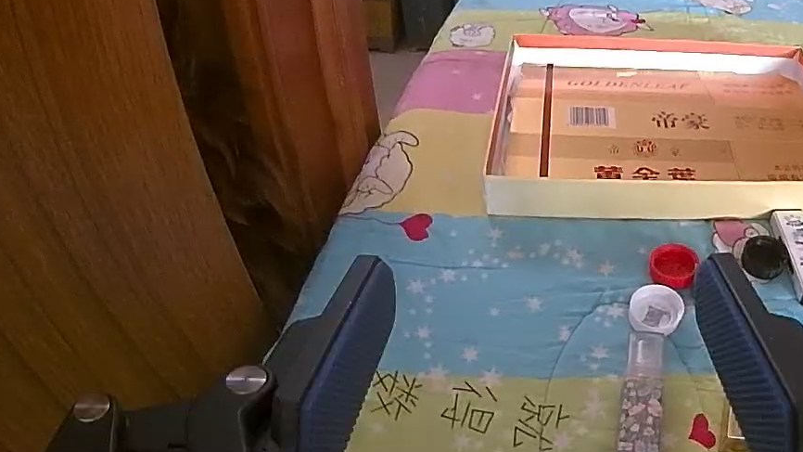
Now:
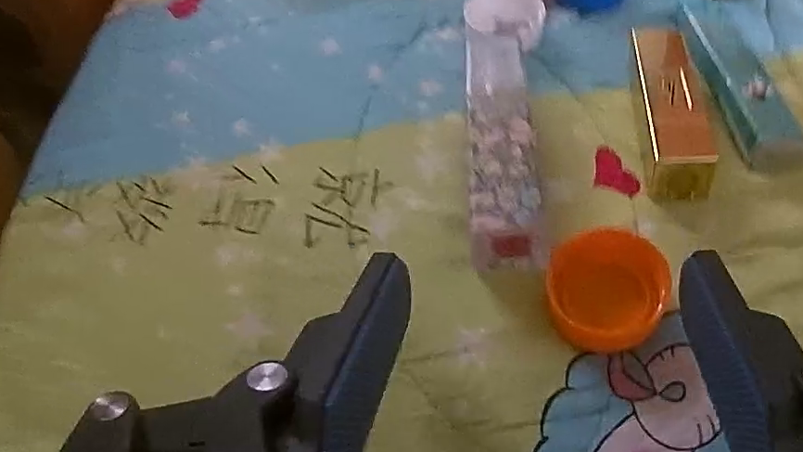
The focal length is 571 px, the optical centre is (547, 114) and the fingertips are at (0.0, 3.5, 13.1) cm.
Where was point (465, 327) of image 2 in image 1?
out of view
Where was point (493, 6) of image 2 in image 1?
[650, 300]
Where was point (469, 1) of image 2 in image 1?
[634, 295]
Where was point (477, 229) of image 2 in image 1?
out of view
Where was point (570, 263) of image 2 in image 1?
out of view
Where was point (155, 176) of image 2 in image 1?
[406, 374]
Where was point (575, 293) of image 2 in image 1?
out of view
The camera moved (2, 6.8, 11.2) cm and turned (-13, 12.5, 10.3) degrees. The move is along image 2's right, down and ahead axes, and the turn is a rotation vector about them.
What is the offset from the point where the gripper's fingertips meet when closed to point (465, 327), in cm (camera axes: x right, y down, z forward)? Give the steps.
Same point in image 1: out of view, so can't triangulate
Depth ≈ 13.2 cm
Right of the camera ≈ -2.0 cm
Down from the camera ≈ 5.2 cm
From the fingertips = (right, down, depth) - fingertips = (-2.0, 5.2, 13.2) - (0.0, 3.5, 13.1) = (-2.0, 1.7, 0.1) cm
Would closing now pinch that exact spot? maybe
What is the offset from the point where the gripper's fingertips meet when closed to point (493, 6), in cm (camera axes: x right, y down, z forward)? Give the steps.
Same point in image 1: (650, 300)
Lens distortion: too large to triangulate
Depth ≈ 21.4 cm
Right of the camera = (x - centre x) * depth / focal length = (493 - 547) * 21.4 / 571 = -2.0 cm
Down from the camera = (y - centre y) * depth / focal length = (6 - 114) * 21.4 / 571 = -4.0 cm
From the fingertips = (right, down, depth) - fingertips = (-2.0, -4.0, 21.4) - (0.0, 3.5, 13.1) = (-2.0, -7.5, 8.3) cm
Would closing now pinch that exact spot? no
